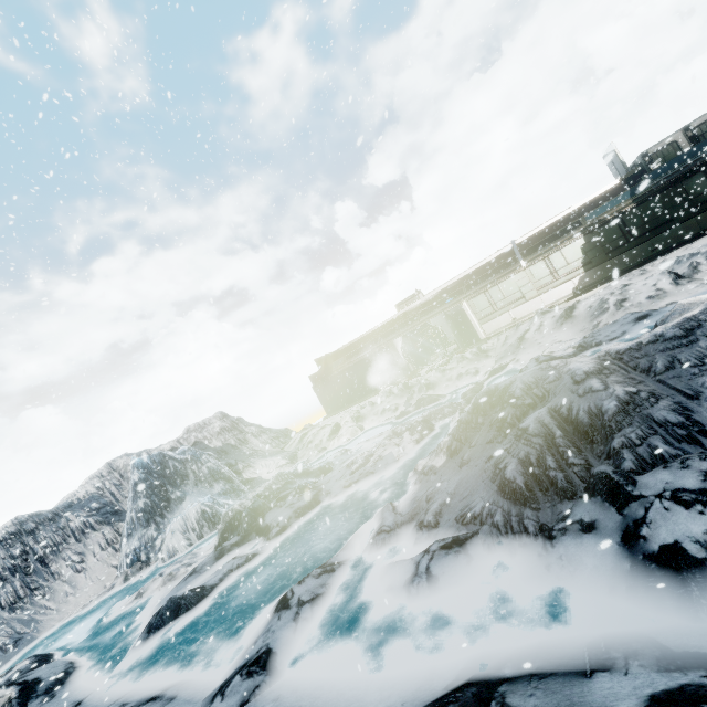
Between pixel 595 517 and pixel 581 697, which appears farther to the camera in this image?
pixel 595 517

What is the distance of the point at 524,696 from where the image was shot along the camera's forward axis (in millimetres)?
2977

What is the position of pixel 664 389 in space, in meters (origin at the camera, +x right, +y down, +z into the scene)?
(4.90, 0.57, 5.57)

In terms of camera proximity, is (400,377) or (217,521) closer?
(217,521)

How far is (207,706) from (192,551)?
1052 cm

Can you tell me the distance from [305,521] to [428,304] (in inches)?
728

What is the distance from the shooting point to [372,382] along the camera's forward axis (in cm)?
2689

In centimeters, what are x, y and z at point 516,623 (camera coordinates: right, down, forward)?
(200, 332, 434)

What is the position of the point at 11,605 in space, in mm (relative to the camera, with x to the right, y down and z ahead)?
(-15226, 11241, 15742)

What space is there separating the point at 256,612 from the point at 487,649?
5587 mm

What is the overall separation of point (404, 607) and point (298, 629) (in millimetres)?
2063

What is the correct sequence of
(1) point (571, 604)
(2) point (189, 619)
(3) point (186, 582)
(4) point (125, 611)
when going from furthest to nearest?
(4) point (125, 611), (3) point (186, 582), (2) point (189, 619), (1) point (571, 604)

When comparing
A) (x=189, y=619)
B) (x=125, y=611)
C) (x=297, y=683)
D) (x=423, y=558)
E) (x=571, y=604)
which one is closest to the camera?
(x=571, y=604)

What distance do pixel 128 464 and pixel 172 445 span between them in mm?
3011

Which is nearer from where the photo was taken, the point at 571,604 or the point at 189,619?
the point at 571,604

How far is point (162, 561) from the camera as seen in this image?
15414 mm

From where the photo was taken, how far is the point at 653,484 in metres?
4.46

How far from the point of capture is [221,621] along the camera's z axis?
8.38 metres

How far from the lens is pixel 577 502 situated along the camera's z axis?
509cm

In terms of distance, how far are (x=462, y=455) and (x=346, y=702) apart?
510cm

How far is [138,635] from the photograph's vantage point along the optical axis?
9.58 metres

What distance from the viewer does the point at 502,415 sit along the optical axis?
7.59m

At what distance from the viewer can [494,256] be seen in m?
23.9
